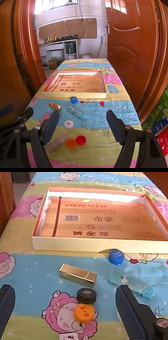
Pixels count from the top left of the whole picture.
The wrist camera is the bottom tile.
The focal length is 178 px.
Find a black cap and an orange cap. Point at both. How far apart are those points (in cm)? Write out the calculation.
Black cap: pixel (86, 295), depth ~ 25.0 cm
Orange cap: pixel (85, 313), depth ~ 23.4 cm
Offset across the image ~ 2.3 cm
Depth offset = 25.0 - 23.4 = 1.6 cm
Total distance = sqrt(offset across the image**2 + depth offset**2) = sqrt(2.3**2 + 1.6**2) = 2.8 cm
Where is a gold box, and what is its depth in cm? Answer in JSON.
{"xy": [76, 274], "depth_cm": 28.0}
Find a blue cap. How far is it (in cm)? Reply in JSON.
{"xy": [116, 256], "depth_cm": 31.7}
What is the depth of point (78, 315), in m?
0.233
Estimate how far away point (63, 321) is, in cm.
23.5
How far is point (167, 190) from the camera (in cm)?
87.4
